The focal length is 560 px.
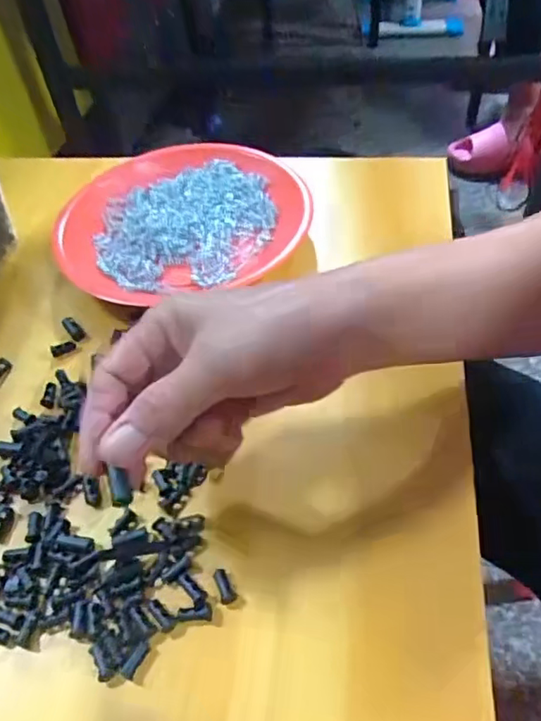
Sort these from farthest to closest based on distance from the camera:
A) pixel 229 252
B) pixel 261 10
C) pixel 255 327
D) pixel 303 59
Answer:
pixel 303 59 → pixel 261 10 → pixel 229 252 → pixel 255 327

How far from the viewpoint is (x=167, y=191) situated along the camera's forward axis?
462 millimetres

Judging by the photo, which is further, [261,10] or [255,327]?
[261,10]

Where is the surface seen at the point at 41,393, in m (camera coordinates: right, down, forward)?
(-0.147, 0.021, 0.358)

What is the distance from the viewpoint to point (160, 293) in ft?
1.339

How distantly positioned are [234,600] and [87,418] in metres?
0.115

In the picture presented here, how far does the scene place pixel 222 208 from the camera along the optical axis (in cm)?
44.7

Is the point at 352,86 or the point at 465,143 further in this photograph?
the point at 352,86

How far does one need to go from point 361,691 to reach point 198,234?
323 millimetres

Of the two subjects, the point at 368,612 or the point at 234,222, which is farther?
the point at 234,222

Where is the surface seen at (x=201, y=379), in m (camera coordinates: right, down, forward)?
(-0.029, 0.008, 0.240)

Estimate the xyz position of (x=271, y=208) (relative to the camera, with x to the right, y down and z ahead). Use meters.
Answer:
(0.001, -0.120, 0.444)

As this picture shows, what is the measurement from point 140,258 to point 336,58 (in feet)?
5.721

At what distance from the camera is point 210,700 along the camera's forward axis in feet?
0.823

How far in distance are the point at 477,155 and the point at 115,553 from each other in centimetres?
135.0

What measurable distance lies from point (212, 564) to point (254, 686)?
58 millimetres

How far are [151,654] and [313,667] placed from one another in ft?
0.248

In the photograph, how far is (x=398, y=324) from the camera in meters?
0.269

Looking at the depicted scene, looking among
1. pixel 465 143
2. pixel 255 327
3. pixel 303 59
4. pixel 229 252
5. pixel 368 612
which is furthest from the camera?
pixel 303 59

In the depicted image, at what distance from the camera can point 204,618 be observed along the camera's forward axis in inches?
10.51

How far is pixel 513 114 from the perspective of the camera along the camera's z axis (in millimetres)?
1348

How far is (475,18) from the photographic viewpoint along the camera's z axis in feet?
6.124

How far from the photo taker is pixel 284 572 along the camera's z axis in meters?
0.282
